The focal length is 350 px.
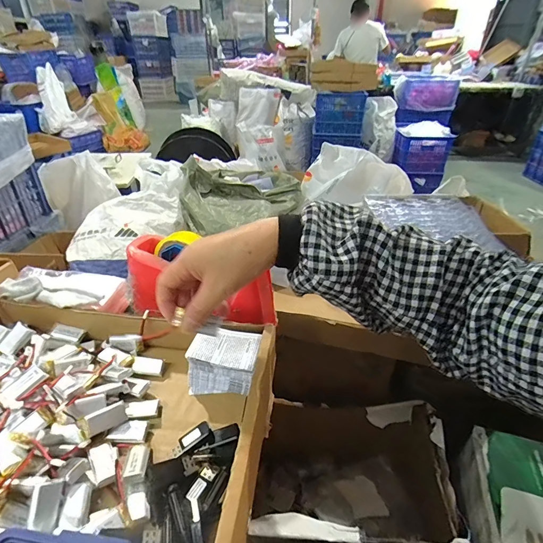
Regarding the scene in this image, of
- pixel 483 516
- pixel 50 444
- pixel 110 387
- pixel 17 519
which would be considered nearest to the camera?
pixel 17 519

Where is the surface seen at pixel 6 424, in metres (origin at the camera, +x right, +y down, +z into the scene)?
(-0.250, 0.144, 0.326)

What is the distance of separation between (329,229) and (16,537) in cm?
30.0

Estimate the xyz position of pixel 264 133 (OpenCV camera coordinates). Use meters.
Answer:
(-0.049, -1.021, 2.550)

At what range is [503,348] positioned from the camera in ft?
0.824

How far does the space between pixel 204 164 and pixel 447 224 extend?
3.626 ft

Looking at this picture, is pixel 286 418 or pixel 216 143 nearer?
pixel 286 418

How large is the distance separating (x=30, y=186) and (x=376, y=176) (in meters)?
1.442

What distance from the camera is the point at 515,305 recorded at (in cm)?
24.8

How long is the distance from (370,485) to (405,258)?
0.702 metres

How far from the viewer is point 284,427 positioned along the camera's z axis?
93.2 cm

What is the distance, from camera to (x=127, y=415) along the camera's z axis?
1.134 feet

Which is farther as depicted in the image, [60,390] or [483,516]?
[483,516]

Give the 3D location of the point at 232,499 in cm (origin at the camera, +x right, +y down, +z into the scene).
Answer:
(-2.7, 16.3, 24.6)

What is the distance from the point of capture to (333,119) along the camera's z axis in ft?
8.373

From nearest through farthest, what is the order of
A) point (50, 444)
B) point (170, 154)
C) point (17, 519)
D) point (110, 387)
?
point (17, 519) < point (50, 444) < point (110, 387) < point (170, 154)

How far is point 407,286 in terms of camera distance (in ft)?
0.947

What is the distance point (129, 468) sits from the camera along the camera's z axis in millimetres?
295

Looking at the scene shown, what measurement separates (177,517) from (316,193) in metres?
1.304

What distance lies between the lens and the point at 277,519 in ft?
2.009

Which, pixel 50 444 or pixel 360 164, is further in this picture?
pixel 360 164

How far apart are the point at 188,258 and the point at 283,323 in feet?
1.264

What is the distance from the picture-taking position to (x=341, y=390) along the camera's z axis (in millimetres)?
835
